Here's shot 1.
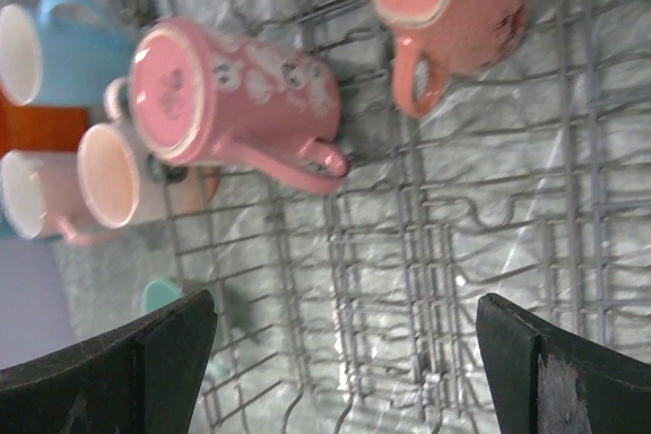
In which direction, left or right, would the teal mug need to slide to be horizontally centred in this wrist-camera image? Right.
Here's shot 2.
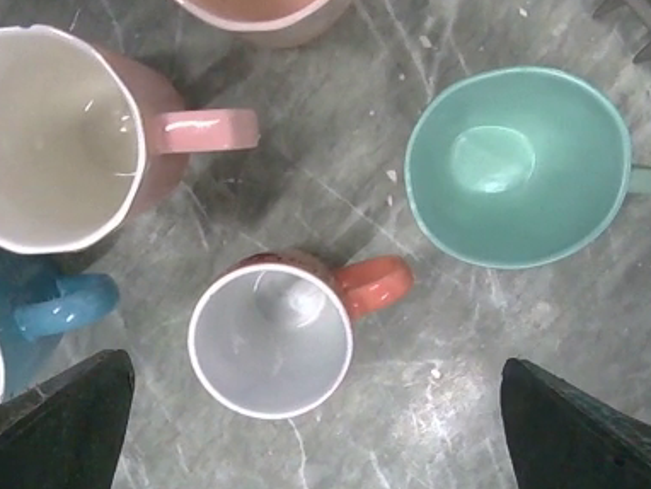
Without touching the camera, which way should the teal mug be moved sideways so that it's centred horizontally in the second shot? Left.
